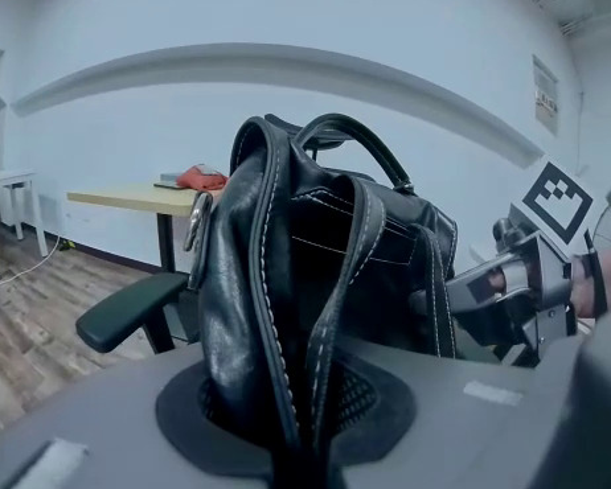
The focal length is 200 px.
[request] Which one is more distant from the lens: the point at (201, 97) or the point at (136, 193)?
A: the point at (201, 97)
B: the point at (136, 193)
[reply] A
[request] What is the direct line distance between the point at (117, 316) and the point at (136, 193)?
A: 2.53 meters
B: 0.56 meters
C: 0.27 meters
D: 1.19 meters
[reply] B
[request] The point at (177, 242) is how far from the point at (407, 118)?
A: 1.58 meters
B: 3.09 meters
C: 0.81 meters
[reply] A
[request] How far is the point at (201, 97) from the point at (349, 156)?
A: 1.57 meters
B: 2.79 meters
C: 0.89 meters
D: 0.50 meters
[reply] C
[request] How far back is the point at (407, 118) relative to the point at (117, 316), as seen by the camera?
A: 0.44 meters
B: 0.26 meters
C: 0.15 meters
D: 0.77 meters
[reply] D
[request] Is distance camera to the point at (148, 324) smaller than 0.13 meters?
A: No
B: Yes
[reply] A
